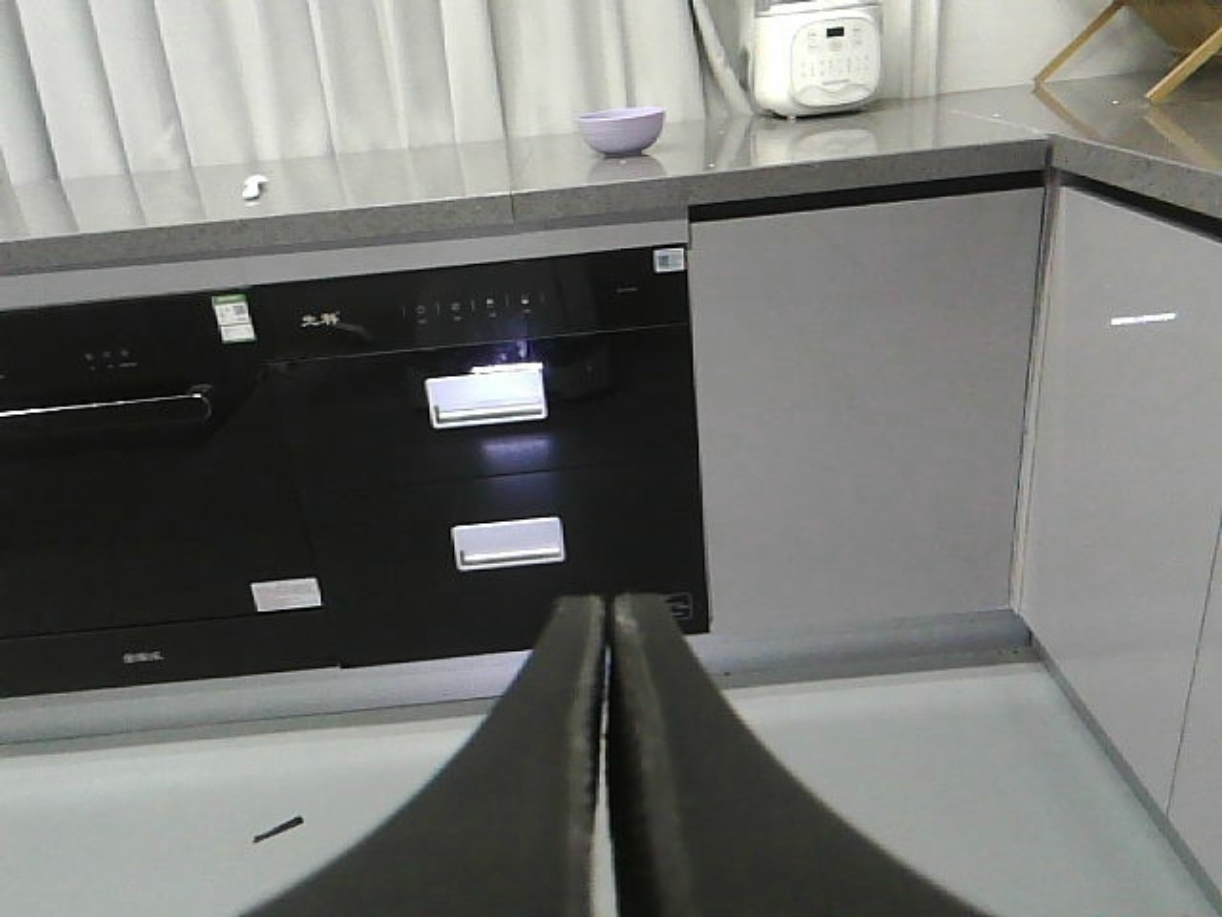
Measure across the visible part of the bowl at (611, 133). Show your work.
Actual span ≈ 11.3 cm
Edge pixels: (584, 136), (662, 129)
Apparent span = √((662 − 584)² + (136 − 129)²) = 78 px
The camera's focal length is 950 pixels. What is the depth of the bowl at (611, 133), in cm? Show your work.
Distance = focal length × actual span ÷ apparent span = 950 × 11.3 ÷ 78 = 137.6 cm
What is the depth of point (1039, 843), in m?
1.235
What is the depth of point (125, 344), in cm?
128.7
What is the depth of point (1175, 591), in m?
1.021
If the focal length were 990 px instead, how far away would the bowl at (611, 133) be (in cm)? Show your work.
Distance = focal length × actual span ÷ apparent span = 990 × 11.3 ÷ 78 = 143.4 cm
